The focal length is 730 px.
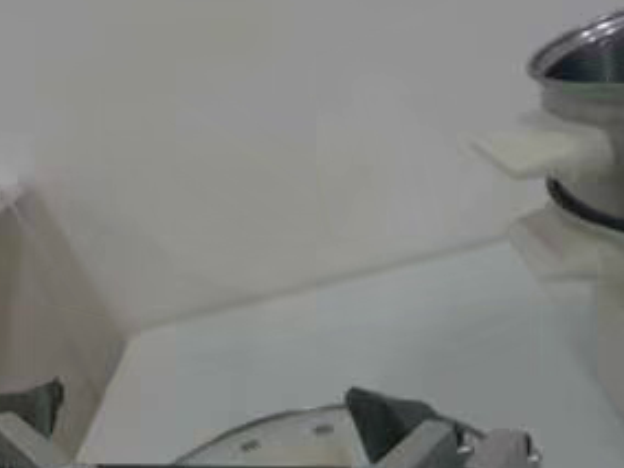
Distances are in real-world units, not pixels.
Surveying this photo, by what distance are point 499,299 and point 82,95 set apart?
45.2cm

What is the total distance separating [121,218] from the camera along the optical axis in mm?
773

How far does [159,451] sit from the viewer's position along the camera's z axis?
22.78 inches

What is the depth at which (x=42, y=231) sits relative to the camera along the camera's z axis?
776mm

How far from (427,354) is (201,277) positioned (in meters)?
0.284

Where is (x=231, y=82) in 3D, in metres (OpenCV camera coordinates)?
(-0.083, -0.153, 0.728)

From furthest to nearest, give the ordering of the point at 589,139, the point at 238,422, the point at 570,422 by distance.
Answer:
the point at 238,422, the point at 570,422, the point at 589,139

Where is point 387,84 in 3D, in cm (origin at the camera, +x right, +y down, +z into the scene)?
(7.0, -14.7, 73.2)

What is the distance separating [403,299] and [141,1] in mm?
387

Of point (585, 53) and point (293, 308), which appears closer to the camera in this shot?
point (585, 53)

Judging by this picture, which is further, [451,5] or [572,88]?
[451,5]

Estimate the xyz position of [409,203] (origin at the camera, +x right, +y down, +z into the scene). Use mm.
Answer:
(95, -32, 771)

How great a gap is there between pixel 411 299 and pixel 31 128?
42.9 cm

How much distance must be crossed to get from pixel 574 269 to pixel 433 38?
1.220 ft

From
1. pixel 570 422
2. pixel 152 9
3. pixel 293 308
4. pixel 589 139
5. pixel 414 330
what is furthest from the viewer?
pixel 293 308

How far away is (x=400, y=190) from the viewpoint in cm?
76.6

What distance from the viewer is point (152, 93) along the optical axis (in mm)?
730

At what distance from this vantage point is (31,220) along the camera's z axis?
773mm

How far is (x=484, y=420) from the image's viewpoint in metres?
0.521

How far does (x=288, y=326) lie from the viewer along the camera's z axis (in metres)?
0.719

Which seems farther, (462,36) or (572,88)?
(462,36)

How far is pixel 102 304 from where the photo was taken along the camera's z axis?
804mm

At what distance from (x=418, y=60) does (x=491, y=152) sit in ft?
1.114
